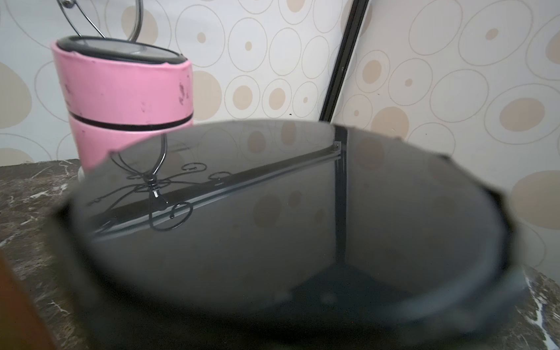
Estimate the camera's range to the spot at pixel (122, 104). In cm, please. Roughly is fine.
around 10 centimetres
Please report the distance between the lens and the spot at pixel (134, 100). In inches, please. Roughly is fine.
around 4 inches
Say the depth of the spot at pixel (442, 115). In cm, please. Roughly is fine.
around 54 centimetres
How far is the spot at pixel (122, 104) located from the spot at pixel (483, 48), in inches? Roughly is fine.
around 25 inches
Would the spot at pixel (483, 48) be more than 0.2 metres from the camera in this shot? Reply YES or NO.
YES
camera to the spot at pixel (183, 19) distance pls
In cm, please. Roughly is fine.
around 43 centimetres
